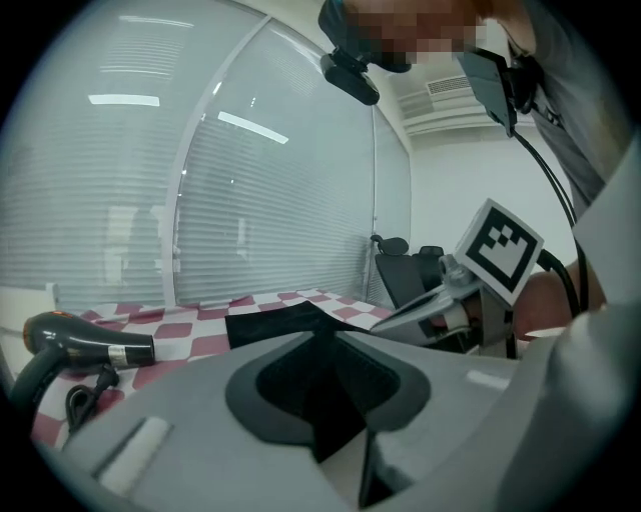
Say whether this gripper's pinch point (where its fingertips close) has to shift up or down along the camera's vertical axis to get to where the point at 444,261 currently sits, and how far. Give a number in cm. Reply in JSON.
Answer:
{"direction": "up", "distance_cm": 4.9}

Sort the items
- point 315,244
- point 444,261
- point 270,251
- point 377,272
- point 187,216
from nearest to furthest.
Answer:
1. point 444,261
2. point 187,216
3. point 270,251
4. point 315,244
5. point 377,272

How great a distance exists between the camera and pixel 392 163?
1.256 meters

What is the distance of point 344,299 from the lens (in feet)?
1.808

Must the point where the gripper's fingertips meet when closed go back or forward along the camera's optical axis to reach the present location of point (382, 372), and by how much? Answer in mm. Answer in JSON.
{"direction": "back", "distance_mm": 47}

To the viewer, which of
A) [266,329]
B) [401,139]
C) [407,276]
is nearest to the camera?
[266,329]

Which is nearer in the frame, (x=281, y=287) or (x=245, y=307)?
(x=245, y=307)

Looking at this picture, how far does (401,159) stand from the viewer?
1.459 meters

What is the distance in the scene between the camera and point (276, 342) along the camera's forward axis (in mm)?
88

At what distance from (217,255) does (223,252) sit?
21mm

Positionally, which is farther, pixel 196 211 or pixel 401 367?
pixel 196 211

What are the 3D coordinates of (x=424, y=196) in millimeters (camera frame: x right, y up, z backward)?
(1388, 838, -1745)

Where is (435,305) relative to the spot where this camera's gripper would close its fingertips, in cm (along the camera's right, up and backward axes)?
(9.6, 0.9, -0.7)

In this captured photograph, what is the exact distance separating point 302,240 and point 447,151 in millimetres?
2474

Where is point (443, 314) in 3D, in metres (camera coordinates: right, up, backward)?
(0.105, -0.049, -0.106)

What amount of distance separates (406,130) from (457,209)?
51.59 inches

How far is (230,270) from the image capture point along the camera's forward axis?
451mm

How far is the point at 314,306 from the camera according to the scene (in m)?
0.438

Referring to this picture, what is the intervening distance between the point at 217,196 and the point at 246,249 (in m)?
0.197

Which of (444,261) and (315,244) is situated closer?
(444,261)

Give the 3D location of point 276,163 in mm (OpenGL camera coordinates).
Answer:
(-174, 367, -518)

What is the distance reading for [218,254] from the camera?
42.0 cm

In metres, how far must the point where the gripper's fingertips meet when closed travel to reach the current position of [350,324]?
0.287

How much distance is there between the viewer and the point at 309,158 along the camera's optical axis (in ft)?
2.030

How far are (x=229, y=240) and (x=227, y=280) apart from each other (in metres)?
0.131

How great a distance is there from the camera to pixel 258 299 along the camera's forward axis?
0.483m

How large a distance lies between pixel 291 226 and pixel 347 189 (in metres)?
0.434
